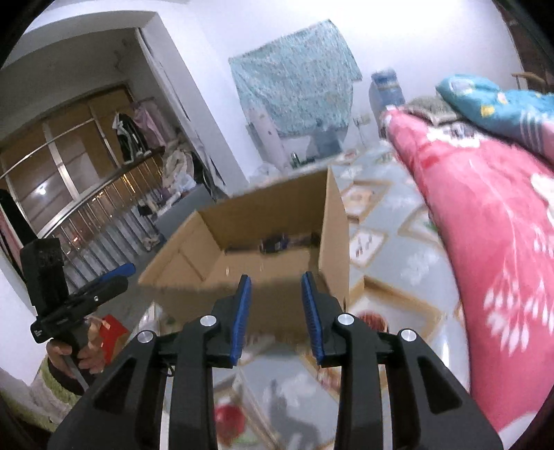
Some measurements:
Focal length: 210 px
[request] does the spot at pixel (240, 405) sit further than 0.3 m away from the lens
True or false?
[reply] false
